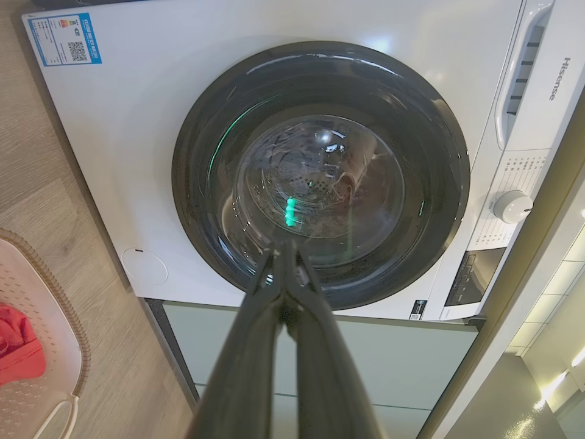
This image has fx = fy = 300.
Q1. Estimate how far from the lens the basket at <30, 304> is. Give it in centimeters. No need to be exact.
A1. 39 centimeters.

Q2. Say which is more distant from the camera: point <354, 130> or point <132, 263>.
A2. Point <132, 263>.

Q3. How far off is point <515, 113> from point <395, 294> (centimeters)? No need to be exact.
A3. 38 centimeters.

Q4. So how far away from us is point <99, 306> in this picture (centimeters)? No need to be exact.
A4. 67 centimeters.

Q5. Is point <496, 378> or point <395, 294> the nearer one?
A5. Point <395, 294>.

